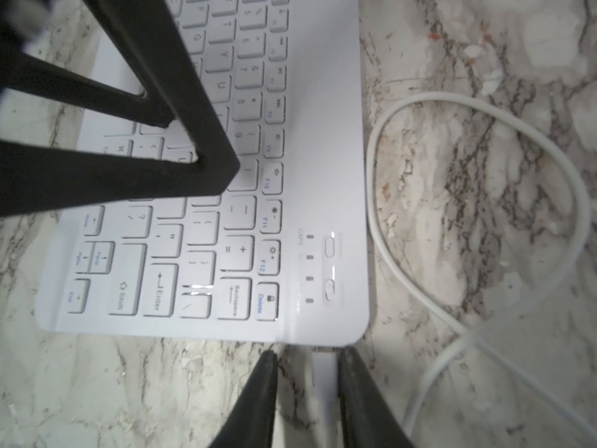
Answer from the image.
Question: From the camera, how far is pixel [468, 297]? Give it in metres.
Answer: 0.098 m.

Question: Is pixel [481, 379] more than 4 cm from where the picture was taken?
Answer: Yep.

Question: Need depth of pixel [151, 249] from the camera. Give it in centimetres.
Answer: 11.7 cm.

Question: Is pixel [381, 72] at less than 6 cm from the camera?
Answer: Nope.

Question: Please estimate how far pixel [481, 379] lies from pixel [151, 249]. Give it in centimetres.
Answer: 14.4 cm.

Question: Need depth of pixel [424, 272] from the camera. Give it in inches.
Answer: 4.0 in.

